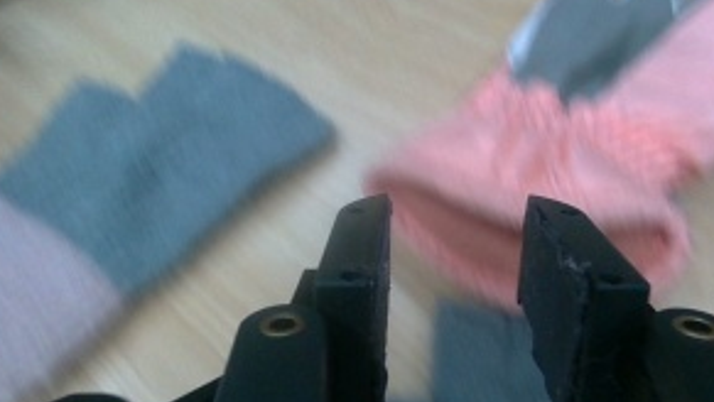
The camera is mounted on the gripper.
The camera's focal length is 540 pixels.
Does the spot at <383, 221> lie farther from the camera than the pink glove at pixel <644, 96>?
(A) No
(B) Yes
A
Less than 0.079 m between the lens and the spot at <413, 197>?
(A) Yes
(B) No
B
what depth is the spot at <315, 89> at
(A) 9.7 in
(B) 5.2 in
A
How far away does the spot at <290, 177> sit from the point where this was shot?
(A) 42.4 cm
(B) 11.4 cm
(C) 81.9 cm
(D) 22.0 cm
D
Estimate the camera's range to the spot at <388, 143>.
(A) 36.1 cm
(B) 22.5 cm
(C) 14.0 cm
B
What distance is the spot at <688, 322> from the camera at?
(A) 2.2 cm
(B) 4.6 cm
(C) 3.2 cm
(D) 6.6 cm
D
